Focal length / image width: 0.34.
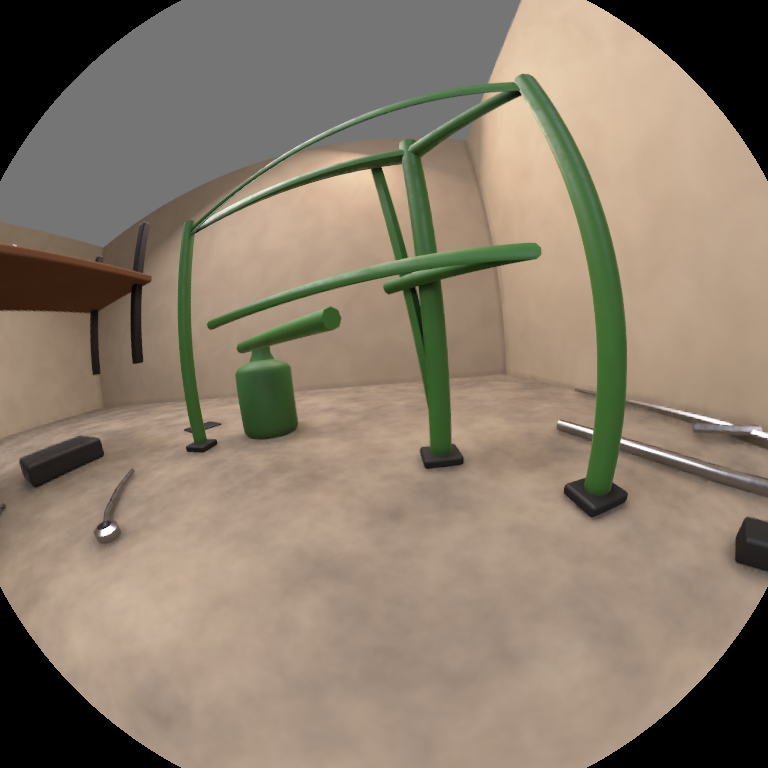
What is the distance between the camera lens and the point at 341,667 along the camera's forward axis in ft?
0.476

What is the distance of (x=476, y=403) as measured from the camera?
122.2 cm

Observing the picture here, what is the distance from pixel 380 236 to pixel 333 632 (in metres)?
2.451

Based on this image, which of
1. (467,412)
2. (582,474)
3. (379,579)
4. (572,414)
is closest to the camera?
(379,579)

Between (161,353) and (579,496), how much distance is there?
11.478 ft

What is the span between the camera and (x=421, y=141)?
1.557ft

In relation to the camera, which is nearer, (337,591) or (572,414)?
(337,591)

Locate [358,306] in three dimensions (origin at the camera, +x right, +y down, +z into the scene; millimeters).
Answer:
(-217, -659, 2154)

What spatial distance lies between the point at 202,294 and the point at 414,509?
9.249ft

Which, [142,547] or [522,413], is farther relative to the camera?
[522,413]

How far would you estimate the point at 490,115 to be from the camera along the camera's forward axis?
1.243 m

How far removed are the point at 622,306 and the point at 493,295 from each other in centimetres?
205.7

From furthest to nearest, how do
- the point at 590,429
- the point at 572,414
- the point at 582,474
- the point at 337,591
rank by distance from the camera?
the point at 572,414 > the point at 590,429 > the point at 582,474 > the point at 337,591

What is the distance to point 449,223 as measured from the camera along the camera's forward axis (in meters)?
2.036

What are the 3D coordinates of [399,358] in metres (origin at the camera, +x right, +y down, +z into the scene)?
(0.131, -0.216, 2.207)

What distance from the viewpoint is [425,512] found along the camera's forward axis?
0.429 meters

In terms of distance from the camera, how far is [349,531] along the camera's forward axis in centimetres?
39.0

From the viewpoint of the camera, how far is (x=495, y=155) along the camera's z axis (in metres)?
1.471

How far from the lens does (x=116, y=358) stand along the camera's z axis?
2243mm

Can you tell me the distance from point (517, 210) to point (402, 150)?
1.494 m

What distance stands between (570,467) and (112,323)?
4.694 metres

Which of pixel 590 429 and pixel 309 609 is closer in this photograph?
pixel 309 609

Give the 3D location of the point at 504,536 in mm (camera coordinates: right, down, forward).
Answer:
(186, 235, 327)
